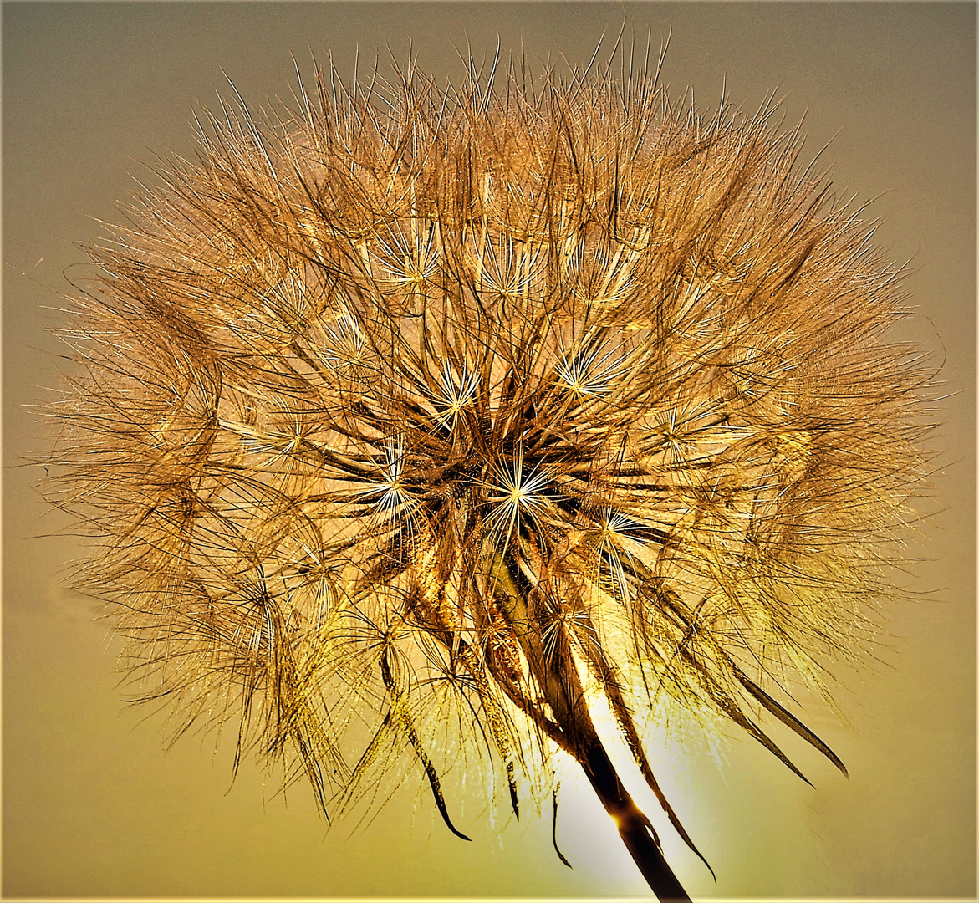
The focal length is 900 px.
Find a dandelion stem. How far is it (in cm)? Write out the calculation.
Pixel: (582, 724)
Opposite edges: (497, 556), (670, 900)
Apparent span = sqrt((670 - 497)**2 + (900 - 556)**2) = 385 px
Real span ~ 3.7 cm
Depth = focal length * real span / apparent span = 900 * 3.7 / 385 = 8.6 cm
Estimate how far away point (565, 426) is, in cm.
8.2
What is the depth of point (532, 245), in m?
0.085
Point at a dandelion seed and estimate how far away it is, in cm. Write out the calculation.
Pixel: (491, 435)
Opposite edges: (45, 462), (922, 421)
Apparent span = sqrt((922 - 45)**2 + (462 - 421)**2) = 878 px
Real span ~ 8.3 cm
Depth = focal length * real span / apparent span = 900 * 8.3 / 878 = 8.5 cm
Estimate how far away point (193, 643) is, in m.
0.089
